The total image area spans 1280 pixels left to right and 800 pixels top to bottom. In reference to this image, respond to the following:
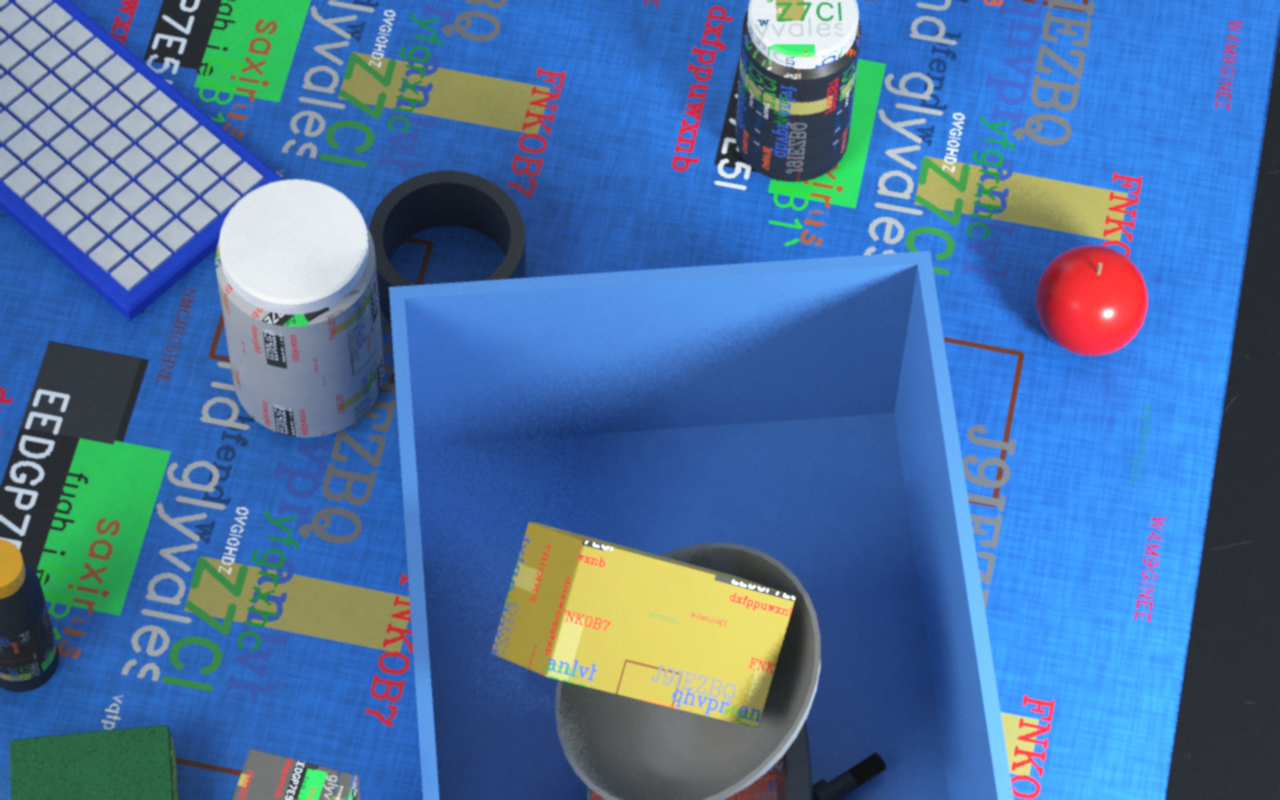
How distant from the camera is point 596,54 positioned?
2323 mm

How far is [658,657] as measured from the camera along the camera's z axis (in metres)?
1.91

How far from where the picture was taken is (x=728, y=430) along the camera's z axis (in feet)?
7.18

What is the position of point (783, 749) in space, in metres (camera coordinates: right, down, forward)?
(0.074, 0.181, 1.919)

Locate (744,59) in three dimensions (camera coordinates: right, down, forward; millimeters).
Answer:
(62, -202, 2201)

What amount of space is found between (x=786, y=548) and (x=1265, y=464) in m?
0.87

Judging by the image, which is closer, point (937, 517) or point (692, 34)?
point (937, 517)

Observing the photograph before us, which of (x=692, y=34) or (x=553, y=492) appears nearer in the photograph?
(x=553, y=492)

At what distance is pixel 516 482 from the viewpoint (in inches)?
85.32

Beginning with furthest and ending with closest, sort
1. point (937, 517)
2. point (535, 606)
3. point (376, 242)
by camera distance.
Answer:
point (376, 242) → point (937, 517) → point (535, 606)

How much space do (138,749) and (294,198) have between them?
1.048 ft

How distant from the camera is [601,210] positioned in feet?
7.43

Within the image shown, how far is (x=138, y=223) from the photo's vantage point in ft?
7.34

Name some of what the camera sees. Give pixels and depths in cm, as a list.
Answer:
- box (642, 625): 190.5 cm

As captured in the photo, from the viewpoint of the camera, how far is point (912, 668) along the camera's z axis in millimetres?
2112

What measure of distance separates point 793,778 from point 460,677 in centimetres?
21.4

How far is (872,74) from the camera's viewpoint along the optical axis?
231.9 cm

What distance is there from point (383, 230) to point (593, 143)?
6.41 inches
